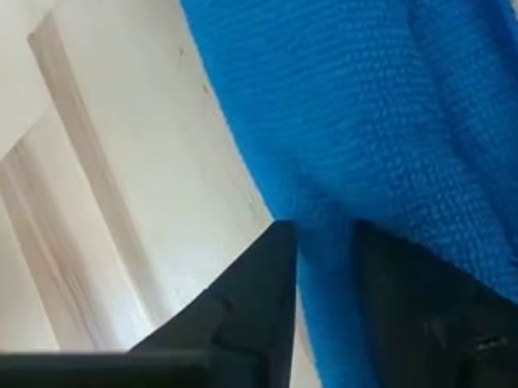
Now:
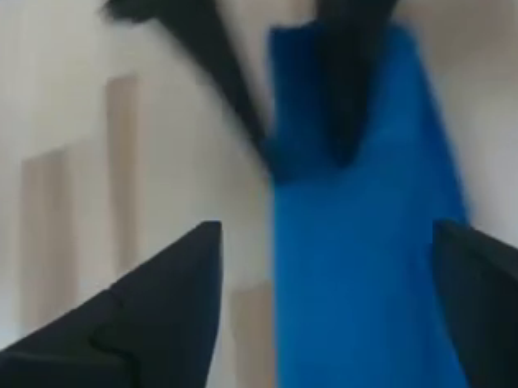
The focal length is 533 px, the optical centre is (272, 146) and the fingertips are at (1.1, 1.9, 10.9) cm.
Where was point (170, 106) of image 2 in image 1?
[97, 35]
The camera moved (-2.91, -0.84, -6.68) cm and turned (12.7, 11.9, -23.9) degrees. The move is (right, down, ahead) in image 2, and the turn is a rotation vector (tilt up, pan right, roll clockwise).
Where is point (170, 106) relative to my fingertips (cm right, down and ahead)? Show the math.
Same point in image 1: (97, 35)
Lens distortion: small
With the camera's turn undone = (97, 35) rotated by (-12.7, -11.9, 23.9) degrees = (17, 60)
Disparity in x = 17 - 170 = -153 px
Pixels from centre = 17 - 272 = -255 px
Depth = (focal length * move right - pixels from centre * move ahead) / disparity = (533 * (-2.91) - (-255) * (-6.68)) / (-153) = (-1551.03 - 1703.4) / (-153) = -3254.43 / (-153) = 21.3 cm
Right of the camera = (x - centre x) * depth / focal length = (170 - 272) * 21.3 / 533 = -4.1 cm
Down from the camera = (y - centre y) * depth / focal length = (106 - 146) * 21.3 / 533 = -1.6 cm
From the fingertips = (right, down, depth) - fingertips = (-4.1, -1.6, 21.3) - (1.1, 1.9, 10.9) = (-5.2, -3.5, 10.4) cm
Between the fingers? no
